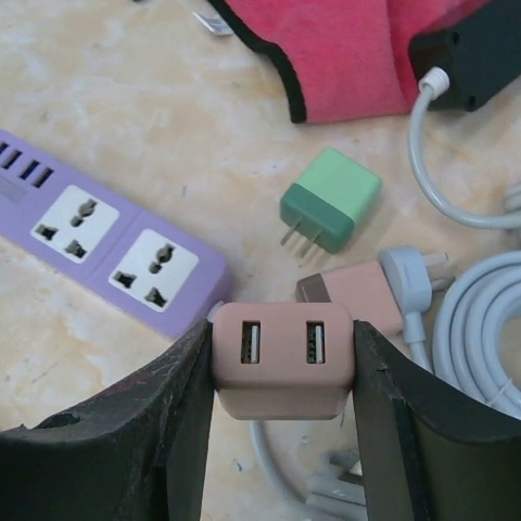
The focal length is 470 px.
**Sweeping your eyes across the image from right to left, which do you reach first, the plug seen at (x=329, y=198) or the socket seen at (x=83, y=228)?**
the plug

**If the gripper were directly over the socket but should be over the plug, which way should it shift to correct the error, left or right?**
right

